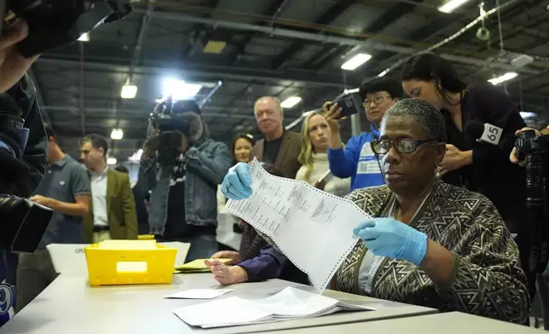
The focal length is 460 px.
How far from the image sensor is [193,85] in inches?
323

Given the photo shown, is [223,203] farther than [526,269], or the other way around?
[223,203]

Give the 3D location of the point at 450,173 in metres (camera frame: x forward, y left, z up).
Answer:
(1.87, -0.71, -0.03)

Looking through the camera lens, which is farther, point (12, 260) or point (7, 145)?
point (12, 260)

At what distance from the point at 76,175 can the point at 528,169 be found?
265 centimetres

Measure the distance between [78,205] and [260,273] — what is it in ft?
6.09

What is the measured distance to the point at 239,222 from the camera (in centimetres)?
222

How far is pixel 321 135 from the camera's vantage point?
274cm

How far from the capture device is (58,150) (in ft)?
10.3

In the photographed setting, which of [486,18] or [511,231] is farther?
[486,18]

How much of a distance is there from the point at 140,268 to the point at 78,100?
361 inches

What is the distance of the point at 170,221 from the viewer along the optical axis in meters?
2.47

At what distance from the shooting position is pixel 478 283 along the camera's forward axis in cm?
106

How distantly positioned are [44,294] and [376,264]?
0.91m

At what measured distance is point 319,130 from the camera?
275cm

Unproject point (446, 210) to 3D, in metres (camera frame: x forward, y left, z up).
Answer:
(1.24, -0.46, -0.12)

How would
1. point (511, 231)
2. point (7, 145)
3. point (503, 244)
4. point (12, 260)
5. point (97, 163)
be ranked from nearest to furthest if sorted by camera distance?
point (7, 145)
point (503, 244)
point (511, 231)
point (12, 260)
point (97, 163)

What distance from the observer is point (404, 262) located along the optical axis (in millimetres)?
1209

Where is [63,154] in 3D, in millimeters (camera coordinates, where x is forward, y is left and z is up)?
(3117, 1420, 83)

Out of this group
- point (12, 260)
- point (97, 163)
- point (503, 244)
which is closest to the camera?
point (503, 244)

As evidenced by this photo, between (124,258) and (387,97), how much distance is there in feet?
4.60

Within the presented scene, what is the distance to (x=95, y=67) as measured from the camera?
7535 millimetres

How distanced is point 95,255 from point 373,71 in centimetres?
740
